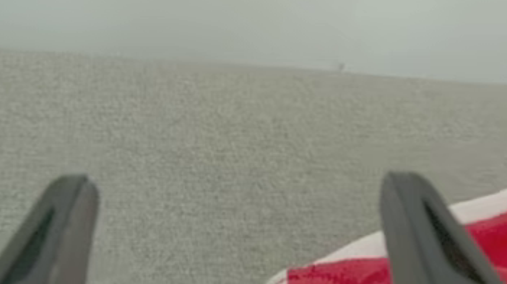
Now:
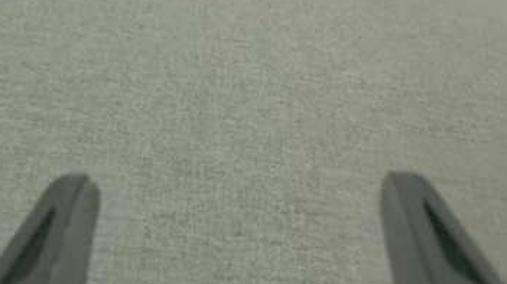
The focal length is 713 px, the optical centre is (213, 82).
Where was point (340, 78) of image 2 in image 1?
out of view
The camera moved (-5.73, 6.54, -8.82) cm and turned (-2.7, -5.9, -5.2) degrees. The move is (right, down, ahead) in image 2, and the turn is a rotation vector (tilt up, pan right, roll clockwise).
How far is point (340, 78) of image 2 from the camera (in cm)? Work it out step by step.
In image 1: out of view, so can't triangulate
Depth by eye ≈ 28.1 cm
